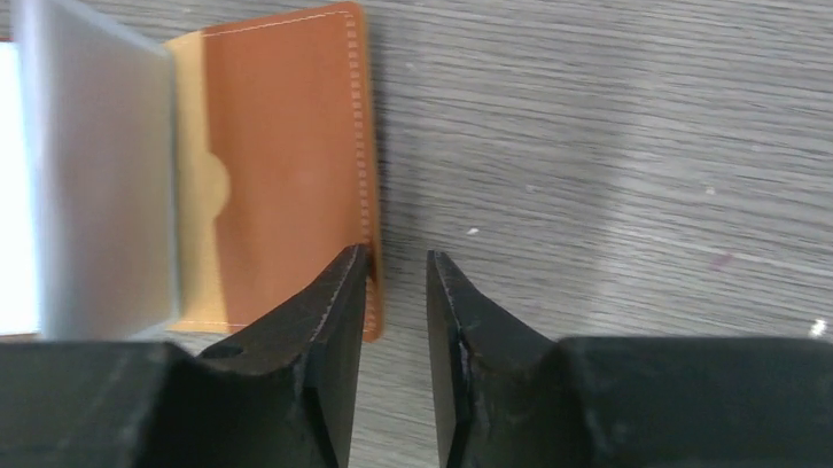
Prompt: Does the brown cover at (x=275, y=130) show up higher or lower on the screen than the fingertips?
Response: higher

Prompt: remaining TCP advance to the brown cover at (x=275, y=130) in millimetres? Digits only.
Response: 41

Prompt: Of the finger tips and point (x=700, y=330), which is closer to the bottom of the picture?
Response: point (x=700, y=330)

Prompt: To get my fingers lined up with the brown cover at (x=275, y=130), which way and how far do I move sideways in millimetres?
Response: left: 38

